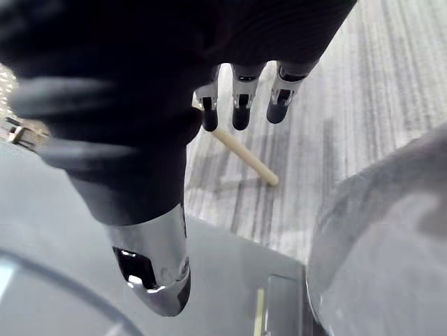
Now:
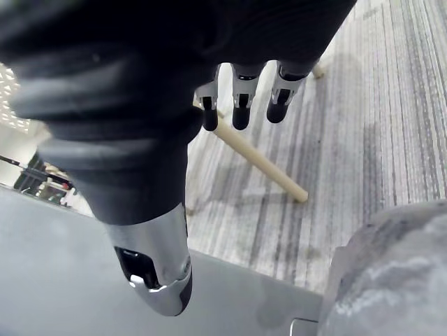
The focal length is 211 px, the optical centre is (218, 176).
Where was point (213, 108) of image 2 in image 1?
on the gripper
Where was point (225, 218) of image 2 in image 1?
[205, 204]
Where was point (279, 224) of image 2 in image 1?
[254, 205]
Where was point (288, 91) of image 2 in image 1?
on the gripper
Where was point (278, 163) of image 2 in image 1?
[252, 151]
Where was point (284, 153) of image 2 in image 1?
[258, 143]
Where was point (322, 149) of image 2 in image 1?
[290, 139]
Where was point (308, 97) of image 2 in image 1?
hidden
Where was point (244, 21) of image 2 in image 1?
on the gripper
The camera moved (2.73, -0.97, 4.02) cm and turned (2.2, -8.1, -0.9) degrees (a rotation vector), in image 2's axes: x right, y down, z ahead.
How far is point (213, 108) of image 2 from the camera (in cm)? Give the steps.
Same point in image 1: it moves with the camera, so can't triangulate
Depth by eye ≈ 15.5 cm
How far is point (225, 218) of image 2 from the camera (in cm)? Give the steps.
Same point in image 1: (205, 204)
Lens distortion: small
Corrected for the turn = (205, 204) rotated by (-2.2, 8.1, 0.9) degrees = (234, 212)
Parallax in x = 234 − 225 = 9 px, too small to triangulate
Depth by eye ≈ 59.9 cm
